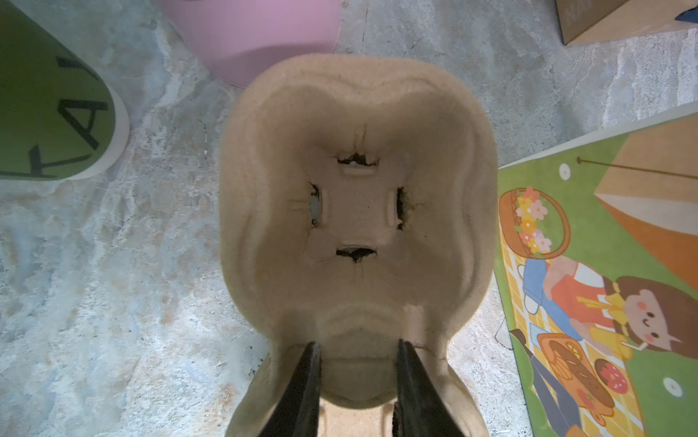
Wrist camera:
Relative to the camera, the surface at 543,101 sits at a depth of 19.3 centimetres.
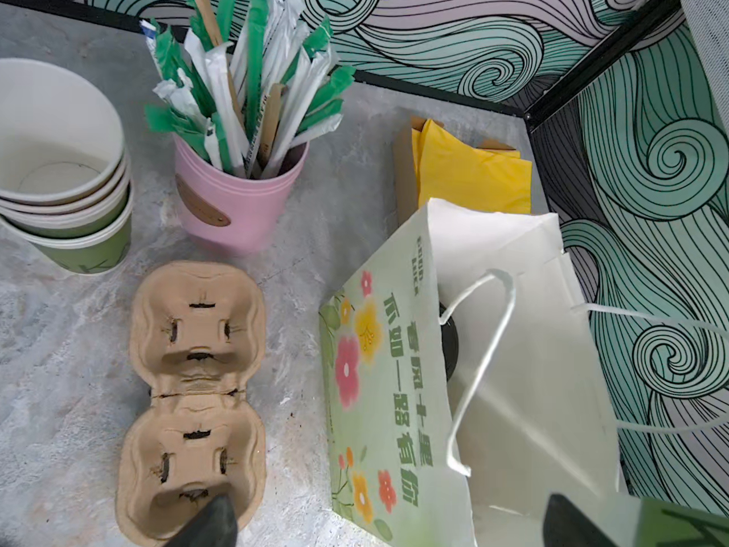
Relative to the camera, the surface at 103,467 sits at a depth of 34.2 centimetres.
